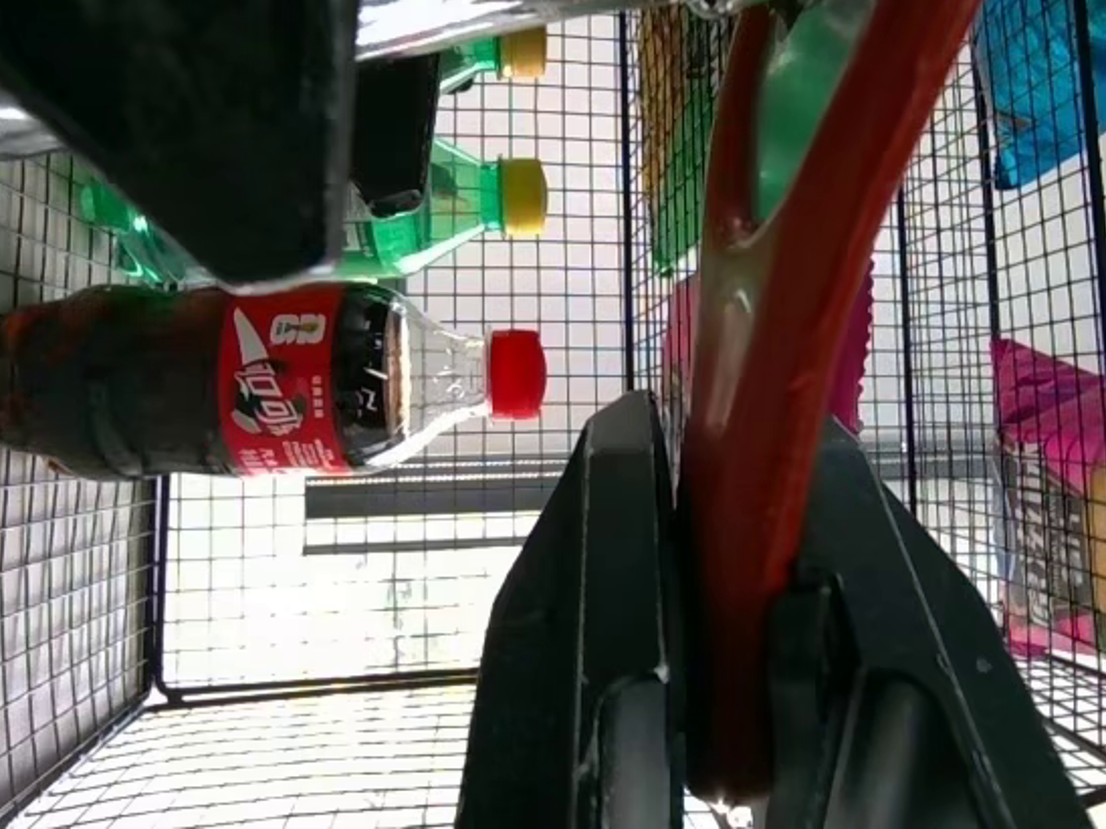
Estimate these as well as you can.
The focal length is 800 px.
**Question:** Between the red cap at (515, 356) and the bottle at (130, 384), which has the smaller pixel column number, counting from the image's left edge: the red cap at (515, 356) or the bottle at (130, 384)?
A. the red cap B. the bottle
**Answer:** B.

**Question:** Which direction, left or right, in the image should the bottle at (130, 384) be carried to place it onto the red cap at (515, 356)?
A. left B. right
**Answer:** B.

